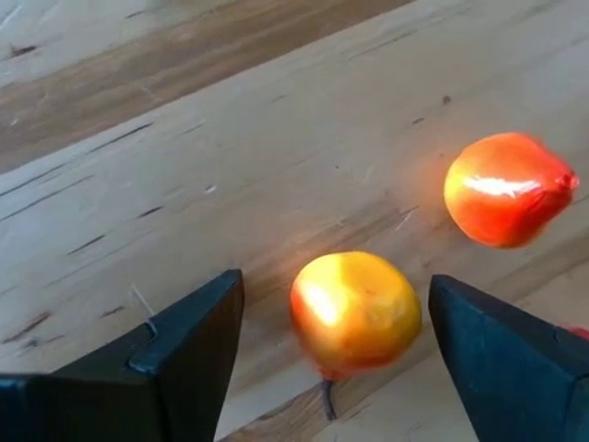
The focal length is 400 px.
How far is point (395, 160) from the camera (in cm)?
9.9
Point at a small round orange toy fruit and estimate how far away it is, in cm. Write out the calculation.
Position in the image: (511, 184)
Edges: (462, 230), (545, 147)
Span in pixels = √((545 − 462)² + (230 − 147)²) = 117 px
Physical span ≈ 2.6 cm
Distance from the camera = focal length × physical span / span in pixels = 400 × 2.6 / 117 = 8.9 cm
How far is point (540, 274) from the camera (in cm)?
10.8
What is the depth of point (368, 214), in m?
0.10
